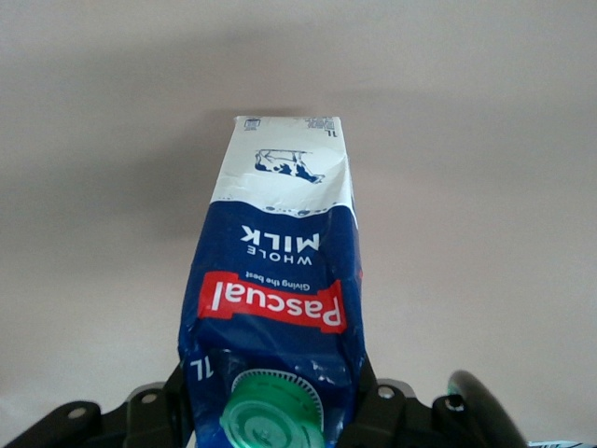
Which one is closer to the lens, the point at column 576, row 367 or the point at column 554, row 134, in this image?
point at column 554, row 134
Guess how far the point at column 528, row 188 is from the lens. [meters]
0.40
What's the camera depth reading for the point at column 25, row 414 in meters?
0.62
